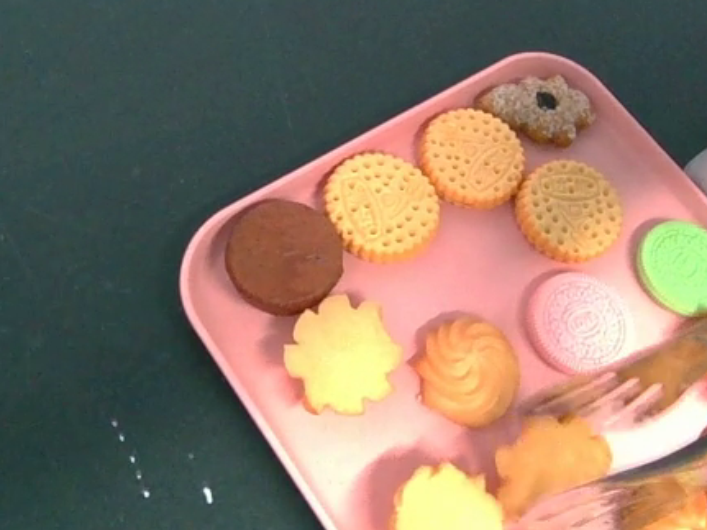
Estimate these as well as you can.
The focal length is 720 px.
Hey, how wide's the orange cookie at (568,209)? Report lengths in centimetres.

5 cm.

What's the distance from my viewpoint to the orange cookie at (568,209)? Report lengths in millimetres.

308 mm.

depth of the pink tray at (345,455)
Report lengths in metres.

0.25 m.

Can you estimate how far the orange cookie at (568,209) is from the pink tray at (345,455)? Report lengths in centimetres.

14 cm.

